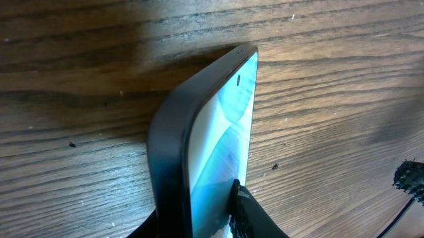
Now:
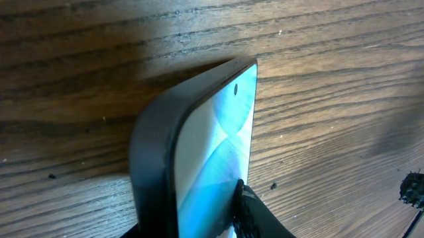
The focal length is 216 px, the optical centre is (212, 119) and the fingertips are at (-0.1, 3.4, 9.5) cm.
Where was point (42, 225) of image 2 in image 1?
[62, 190]
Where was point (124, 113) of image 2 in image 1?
[140, 89]
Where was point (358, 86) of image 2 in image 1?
[364, 75]
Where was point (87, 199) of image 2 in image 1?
[103, 168]
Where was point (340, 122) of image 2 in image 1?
[343, 109]
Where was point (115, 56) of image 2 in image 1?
[134, 32]
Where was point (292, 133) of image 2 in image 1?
[296, 117]
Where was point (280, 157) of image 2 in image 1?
[283, 139]
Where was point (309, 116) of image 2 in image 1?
[314, 101]
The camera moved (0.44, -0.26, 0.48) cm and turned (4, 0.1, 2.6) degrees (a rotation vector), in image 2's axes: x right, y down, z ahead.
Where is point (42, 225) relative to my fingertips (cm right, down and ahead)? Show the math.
Match in image 1: (62, 190)
Lens distortion: small
With the camera's turn undone = (62, 190) rotated by (-4, -0.1, -2.6) degrees = (61, 214)
Parallax in x = 61 − 42 = 19 px
Pixels from centre = 61 − 212 = -151 px
Depth = (focal length × move right − pixels from centre × move ahead) / parallax = (216 × 0.44 − (-151) × 0.48) / 19 = (95.04 − (-72.48)) / 19 = 167.52 / 19 = 8.8 cm
Right of the camera = (x − centre x) × depth / focal length = (42 − 212) × 8.8 / 216 = -6.9 cm
Down from the camera = (y − centre y) × depth / focal length = (225 − 119) × 8.8 / 216 = 4.3 cm
Offset = (right, down, depth) − fingertips = (-6.9, 4.3, 8.8) − (-0.1, 3.4, 9.5) = (-6.8, 0.9, -0.7) cm
Between the fingers? no
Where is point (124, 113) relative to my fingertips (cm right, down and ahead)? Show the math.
Match in image 1: (140, 89)
Lens distortion: small
With the camera's turn undone = (140, 89) rotated by (-4, -0.1, -2.6) degrees = (139, 108)
Parallax in x = 139 − 124 = 15 px
Pixels from centre = 139 − 212 = -73 px
Depth = (focal length × move right − pixels from centre × move ahead) / parallax = (216 × 0.44 − (-73) × 0.48) / 15 = (95.04 − (-35.04)) / 15 = 130.08 / 15 = 8.7 cm
Right of the camera = (x − centre x) × depth / focal length = (124 − 212) × 8.7 / 216 = -3.5 cm
Down from the camera = (y − centre y) × depth / focal length = (113 − 119) × 8.7 / 216 = -0.2 cm
Offset = (right, down, depth) − fingertips = (-3.5, -0.2, 8.7) − (-0.1, 3.4, 9.5) = (-3.4, -3.6, -0.8) cm
Between the fingers? no
